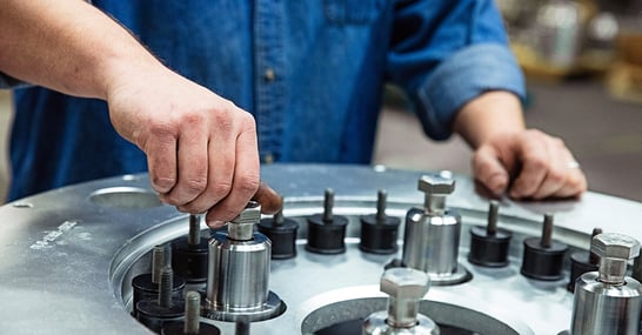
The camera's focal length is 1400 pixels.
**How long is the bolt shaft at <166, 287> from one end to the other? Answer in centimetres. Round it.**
4

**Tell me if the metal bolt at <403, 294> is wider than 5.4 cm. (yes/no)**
No.

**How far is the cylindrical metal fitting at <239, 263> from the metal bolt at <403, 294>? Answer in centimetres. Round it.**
18

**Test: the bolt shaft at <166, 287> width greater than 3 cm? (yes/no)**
No.

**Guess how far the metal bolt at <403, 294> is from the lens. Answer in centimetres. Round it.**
126

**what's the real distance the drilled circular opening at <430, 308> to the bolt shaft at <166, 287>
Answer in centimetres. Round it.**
31

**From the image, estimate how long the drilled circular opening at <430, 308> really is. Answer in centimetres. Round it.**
24

